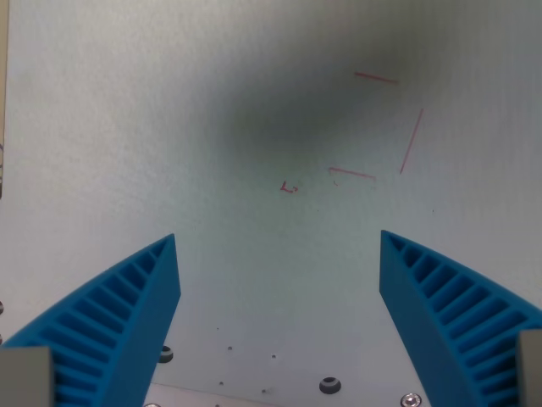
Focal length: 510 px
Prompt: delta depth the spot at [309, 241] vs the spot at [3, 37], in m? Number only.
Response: 0.07

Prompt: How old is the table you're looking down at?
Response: Can't tell from the photo.

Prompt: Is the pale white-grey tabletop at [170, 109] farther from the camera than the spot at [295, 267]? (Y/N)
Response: N

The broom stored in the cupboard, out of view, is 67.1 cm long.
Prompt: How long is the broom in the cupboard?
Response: 67.1 cm

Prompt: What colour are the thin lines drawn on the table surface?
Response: Red

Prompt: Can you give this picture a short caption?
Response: Gripper above a marked, empty tabletop

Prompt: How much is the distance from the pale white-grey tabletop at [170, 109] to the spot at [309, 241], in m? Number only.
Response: 0.14

